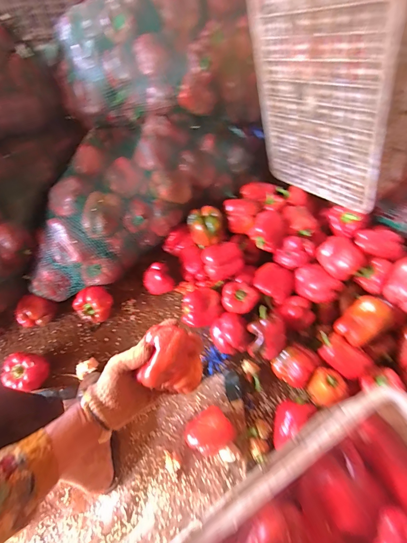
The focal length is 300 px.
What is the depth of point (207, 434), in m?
0.62
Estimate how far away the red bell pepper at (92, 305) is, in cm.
80.3
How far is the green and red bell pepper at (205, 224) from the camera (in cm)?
84.8
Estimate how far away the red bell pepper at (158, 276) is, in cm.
83.8
